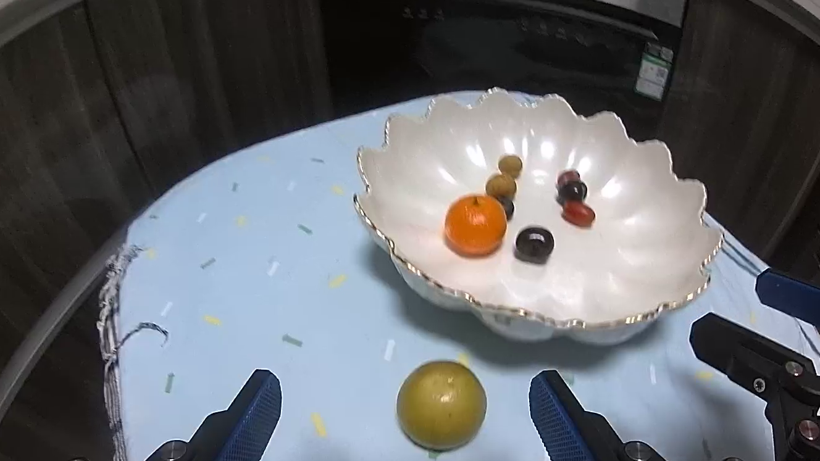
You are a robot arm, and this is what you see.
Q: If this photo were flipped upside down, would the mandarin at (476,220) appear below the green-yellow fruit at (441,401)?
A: Yes
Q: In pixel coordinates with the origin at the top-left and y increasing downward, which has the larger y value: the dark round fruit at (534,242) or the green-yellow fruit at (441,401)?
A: The green-yellow fruit
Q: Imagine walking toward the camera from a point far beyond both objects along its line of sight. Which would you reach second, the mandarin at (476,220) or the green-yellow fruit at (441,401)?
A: The green-yellow fruit
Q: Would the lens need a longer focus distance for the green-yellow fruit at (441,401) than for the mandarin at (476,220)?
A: No
